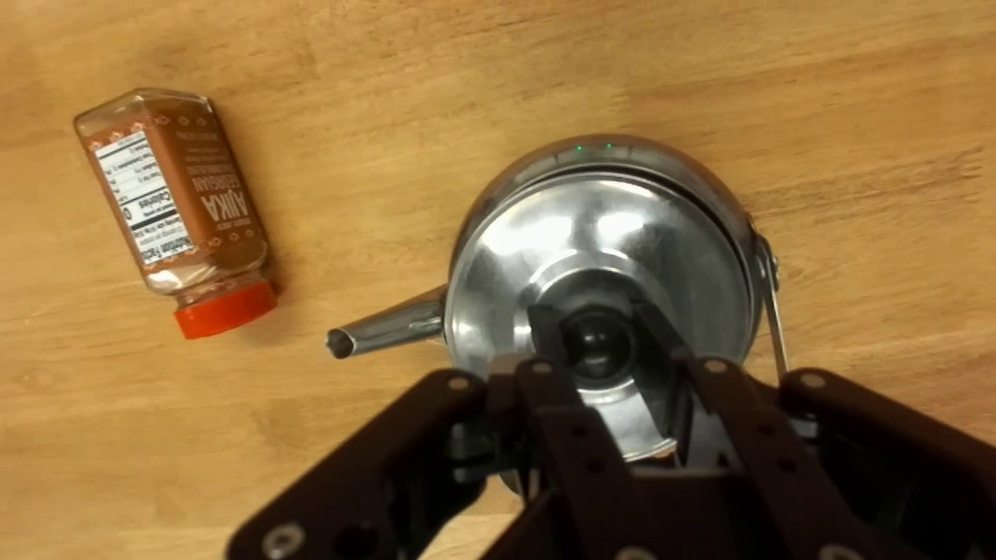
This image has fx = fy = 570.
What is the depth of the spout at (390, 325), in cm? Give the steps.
Physical span ≈ 1.5 cm
Endpoints: (384, 310), (398, 345)
Span in the image = √((398 − 384)² + (345 − 310)²) = 38 px
Depth = focal length × physical span / span in the image = 570 × 1.5 / 38 = 22.5 cm
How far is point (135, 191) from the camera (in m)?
0.244
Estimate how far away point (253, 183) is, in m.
0.280
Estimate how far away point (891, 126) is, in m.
0.225
